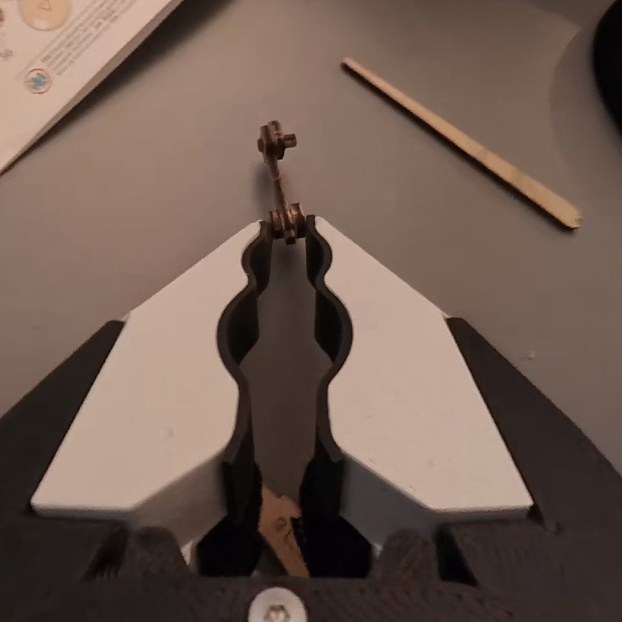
From the viewpoint of this photo, the spot at pixel (x=157, y=190) is 6 inches away.
From the viewpoint of this photo, the spot at pixel (x=363, y=349) is 4 inches away.
The spot at pixel (x=150, y=266) appears at a camera distance of 6 inches.
From where the picture was taken, the spot at pixel (x=528, y=184) is about 7 inches away.
Comparing how far the spot at pixel (x=579, y=113) and the spot at pixel (x=243, y=44) are from the camera, the farther is the spot at pixel (x=579, y=113).
The segment joining the spot at pixel (x=528, y=184) and the spot at pixel (x=586, y=90) has a length of 2 inches.
